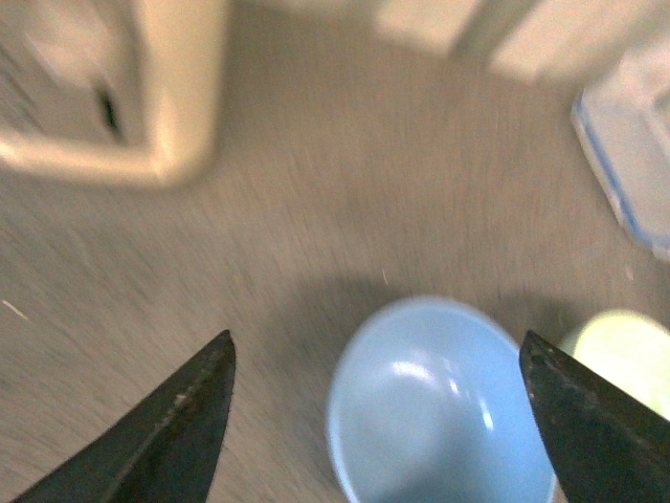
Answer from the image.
Relative to where the jaws point in the wrist view, the blue bowl at pixel (x=431, y=423) is 18.9 centimeters down.
To line up with the blue bowl at pixel (x=431, y=423), the gripper must shift right.
The axial distance from the jaws to the blue bowl at pixel (x=431, y=423) is 12.6 centimeters.
